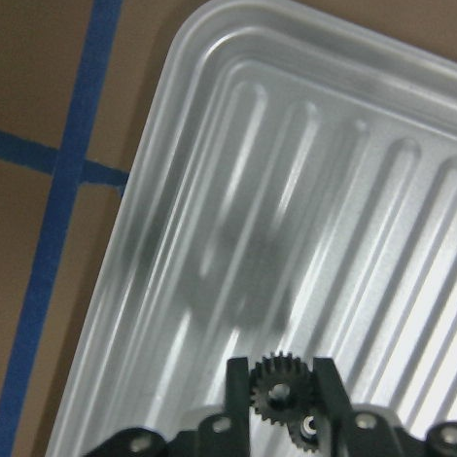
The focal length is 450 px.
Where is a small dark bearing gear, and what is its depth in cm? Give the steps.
Pixel: (280, 384)
Endpoints: (277, 355), (285, 423)
Span in pixels = sqrt((285 - 277)^2 + (423 - 355)^2) = 68 px
Real span: about 2.0 cm
Depth = focal length * real span / span in pixels = 450 * 2.0 / 68 = 13.2 cm
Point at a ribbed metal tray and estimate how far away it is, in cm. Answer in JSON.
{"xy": [340, 196], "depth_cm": 17.0}
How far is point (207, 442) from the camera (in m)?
0.104
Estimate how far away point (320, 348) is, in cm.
18.0
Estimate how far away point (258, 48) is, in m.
0.160
